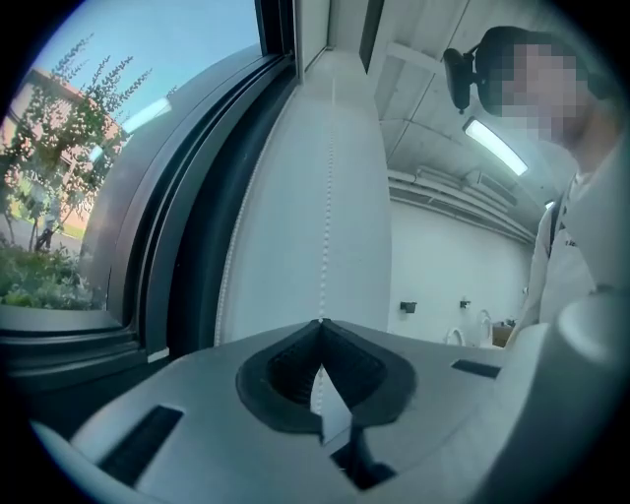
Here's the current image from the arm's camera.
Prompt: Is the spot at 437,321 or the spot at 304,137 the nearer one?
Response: spot at 304,137

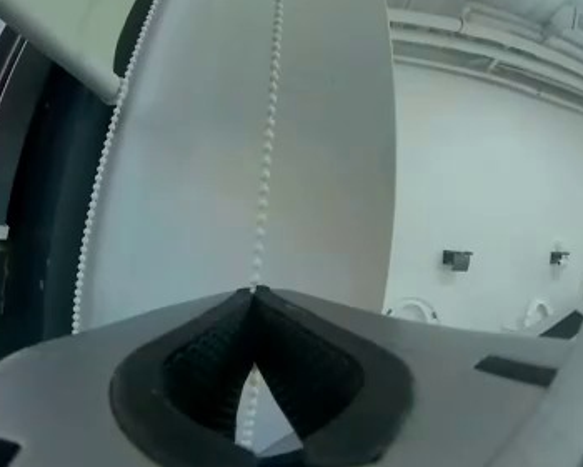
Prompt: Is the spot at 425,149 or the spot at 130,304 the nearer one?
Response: spot at 130,304

